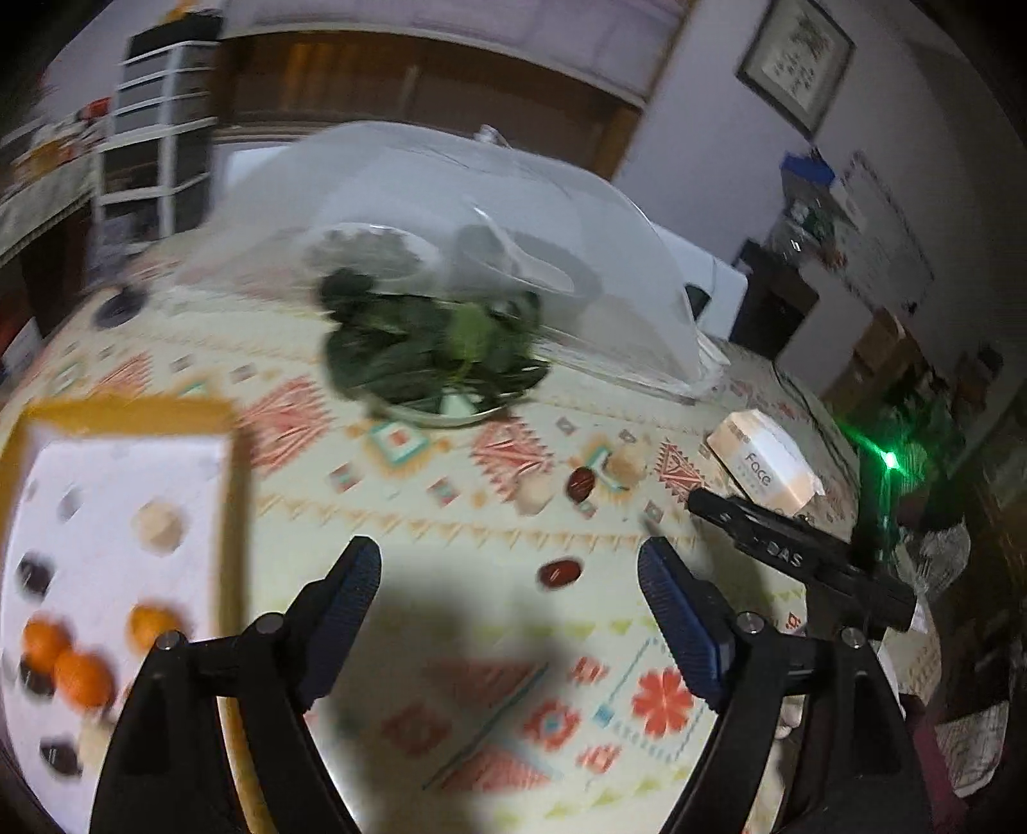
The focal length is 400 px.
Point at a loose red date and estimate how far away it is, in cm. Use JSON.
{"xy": [560, 573], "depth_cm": 23.8}
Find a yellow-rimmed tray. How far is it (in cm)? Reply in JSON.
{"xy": [225, 514], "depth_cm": 16.6}
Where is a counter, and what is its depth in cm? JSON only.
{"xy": [450, 642], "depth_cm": 20.0}
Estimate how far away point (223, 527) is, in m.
0.158
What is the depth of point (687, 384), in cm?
44.3
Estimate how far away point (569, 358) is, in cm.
43.0
